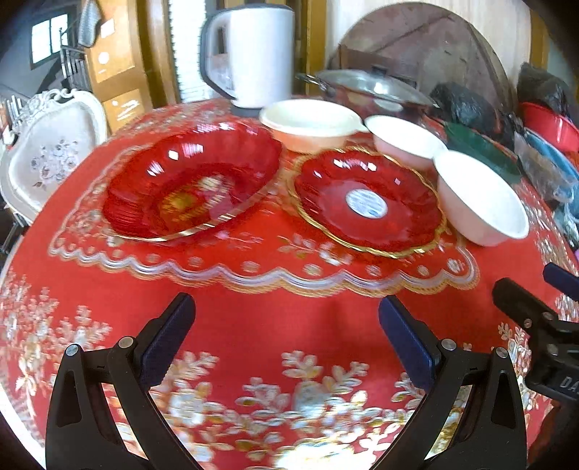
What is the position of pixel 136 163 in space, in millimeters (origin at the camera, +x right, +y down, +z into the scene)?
(-182, -89, 216)

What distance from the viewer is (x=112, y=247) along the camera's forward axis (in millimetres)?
186

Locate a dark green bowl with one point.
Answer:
[477,148]

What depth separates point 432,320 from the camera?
14.2 cm

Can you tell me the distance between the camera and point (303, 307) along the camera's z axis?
15.5 centimetres

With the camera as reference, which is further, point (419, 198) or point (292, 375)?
point (419, 198)

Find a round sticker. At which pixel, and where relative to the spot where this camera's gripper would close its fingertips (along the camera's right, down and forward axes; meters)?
(368, 203), offset (0.088, -0.071, 0.095)

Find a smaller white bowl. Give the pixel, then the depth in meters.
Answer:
(405, 139), 0.313 meters

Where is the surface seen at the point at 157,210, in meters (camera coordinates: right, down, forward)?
(-0.143, -0.030, 0.217)

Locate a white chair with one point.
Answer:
[51,152]

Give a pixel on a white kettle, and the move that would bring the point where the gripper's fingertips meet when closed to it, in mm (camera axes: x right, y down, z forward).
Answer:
(253, 54), offset (-59, -366, 172)

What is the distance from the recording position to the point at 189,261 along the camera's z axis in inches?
7.05

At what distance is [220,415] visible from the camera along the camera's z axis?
10.3cm

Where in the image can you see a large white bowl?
[481, 199]

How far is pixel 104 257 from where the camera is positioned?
0.584 feet

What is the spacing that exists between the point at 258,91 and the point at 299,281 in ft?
1.232

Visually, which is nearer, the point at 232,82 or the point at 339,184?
the point at 339,184

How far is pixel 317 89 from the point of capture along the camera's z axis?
33.32 inches

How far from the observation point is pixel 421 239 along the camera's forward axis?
0.172 meters

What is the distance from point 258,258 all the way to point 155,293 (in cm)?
9.4

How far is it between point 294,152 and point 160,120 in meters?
0.395

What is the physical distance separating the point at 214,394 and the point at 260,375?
0.112 feet

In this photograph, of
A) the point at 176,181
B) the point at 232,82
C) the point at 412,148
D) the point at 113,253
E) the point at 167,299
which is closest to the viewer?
the point at 167,299
